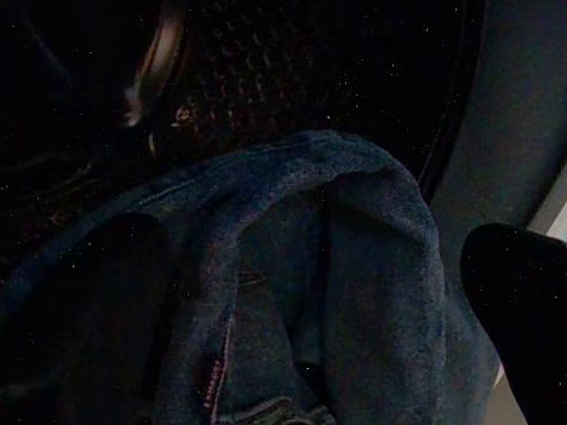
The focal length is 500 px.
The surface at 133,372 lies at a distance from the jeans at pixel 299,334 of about 5.5 inches.
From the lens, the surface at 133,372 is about 3.2 inches away.
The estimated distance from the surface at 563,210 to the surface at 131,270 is 10.4 inches.
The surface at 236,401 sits 6.8 inches from the camera.
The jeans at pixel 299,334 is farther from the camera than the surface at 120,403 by 5.5 inches.
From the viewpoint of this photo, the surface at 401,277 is 7.9 inches away.
